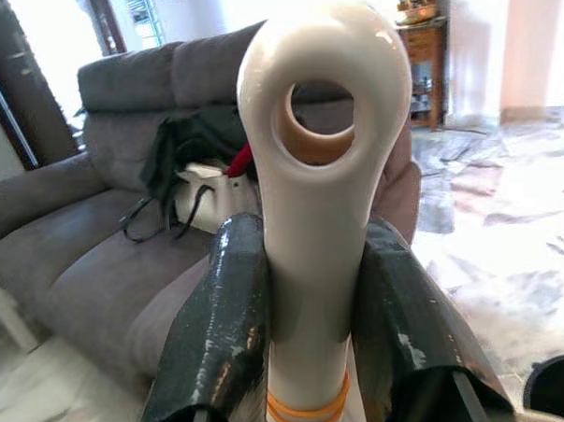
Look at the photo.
Input: Is the distance from the camera to the point at x=228, y=172 greater than the distance to the point at x=504, y=312?
Output: Nope.
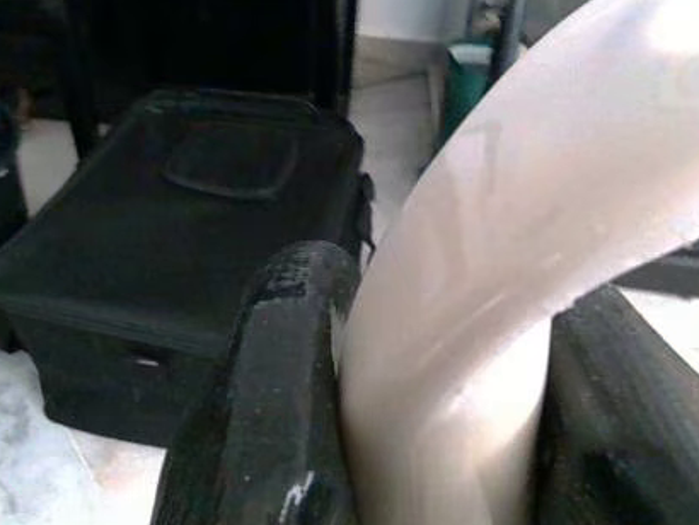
Input: Is the distance from the camera to the point at x=311, y=370 greater than the distance to the point at x=295, y=212?
Output: Nope.
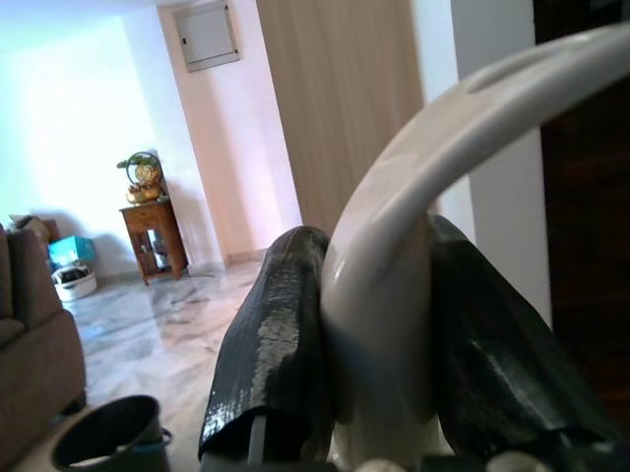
Input: Is the distance from the camera to the point at x=296, y=25 greater than the distance to the point at x=540, y=74?
Output: Yep.
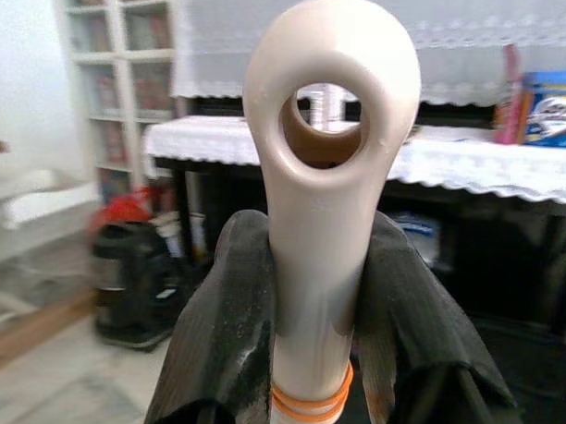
Input: Is the distance from the camera to the point at x=332, y=236 greater than the distance to the point at x=431, y=193?
Output: Nope.
